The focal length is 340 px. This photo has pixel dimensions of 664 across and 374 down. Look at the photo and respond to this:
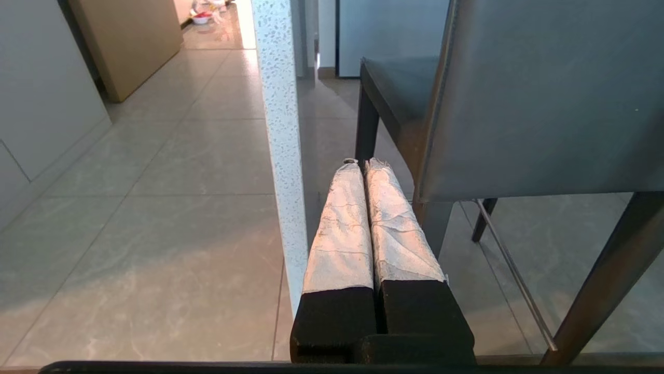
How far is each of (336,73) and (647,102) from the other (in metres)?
2.001

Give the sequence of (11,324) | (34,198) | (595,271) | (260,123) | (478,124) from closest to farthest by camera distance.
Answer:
(478,124) → (595,271) → (11,324) → (34,198) → (260,123)

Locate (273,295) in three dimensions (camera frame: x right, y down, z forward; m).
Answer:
(-0.167, 0.286, 0.931)

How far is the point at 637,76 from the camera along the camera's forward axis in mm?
310

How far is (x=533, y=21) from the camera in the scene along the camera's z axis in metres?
0.271

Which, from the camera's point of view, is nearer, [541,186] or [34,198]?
[541,186]

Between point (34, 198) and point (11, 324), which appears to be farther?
point (34, 198)

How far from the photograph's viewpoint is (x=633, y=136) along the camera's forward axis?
1.157 feet

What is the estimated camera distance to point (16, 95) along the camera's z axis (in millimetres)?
1172

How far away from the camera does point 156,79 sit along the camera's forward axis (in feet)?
7.188

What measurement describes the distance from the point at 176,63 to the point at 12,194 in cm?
161.2

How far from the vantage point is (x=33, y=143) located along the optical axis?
4.061 feet

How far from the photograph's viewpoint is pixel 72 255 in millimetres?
1035

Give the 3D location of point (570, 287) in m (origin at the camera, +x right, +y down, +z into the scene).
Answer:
(0.681, 0.274, 0.954)

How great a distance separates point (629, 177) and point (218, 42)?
3.008m

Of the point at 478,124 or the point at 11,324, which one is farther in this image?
the point at 11,324

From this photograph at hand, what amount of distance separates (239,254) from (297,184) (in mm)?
656

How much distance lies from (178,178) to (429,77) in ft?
3.624

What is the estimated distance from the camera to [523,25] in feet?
0.892

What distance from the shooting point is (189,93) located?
203.6 cm

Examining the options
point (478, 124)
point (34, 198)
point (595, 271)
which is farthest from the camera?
point (34, 198)

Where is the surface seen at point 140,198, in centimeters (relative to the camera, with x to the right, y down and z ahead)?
(-72.2, 2.3, 125.0)

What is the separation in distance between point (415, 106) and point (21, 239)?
4.315 feet
